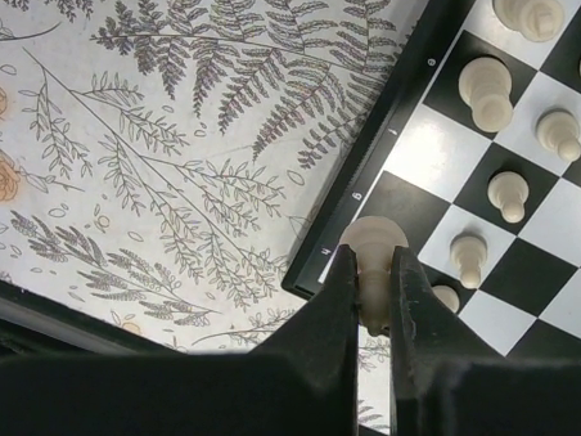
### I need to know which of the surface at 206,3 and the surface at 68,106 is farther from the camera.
the surface at 68,106

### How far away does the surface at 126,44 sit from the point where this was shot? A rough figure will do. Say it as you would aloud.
two hundred forty-one millimetres

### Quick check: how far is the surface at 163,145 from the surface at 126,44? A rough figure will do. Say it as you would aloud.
forty-six millimetres

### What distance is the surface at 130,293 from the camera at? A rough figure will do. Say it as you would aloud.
three hundred eight millimetres

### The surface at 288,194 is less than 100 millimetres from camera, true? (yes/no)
no

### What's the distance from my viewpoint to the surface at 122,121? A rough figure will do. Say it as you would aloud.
two hundred sixty millimetres

